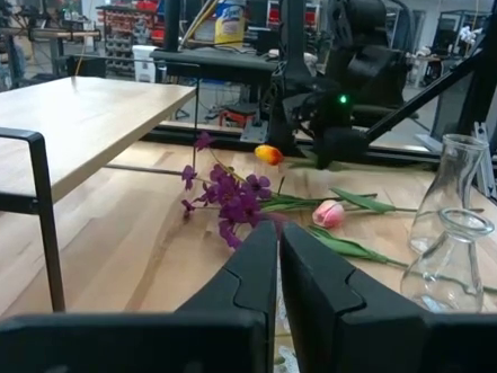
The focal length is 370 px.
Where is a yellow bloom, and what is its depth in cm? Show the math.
Location: (267, 153)
Endpoints: (255, 147), (281, 161)
Size in pixels = sqrt((281 - 255)^2 + (161 - 147)^2) = 30 px
Real size ≈ 5.6 cm
Depth = focal length * real size / size in pixels = 370 * 5.6 / 30 = 69.1 cm
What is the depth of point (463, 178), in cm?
39.8
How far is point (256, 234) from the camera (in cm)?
9.5
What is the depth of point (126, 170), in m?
0.61
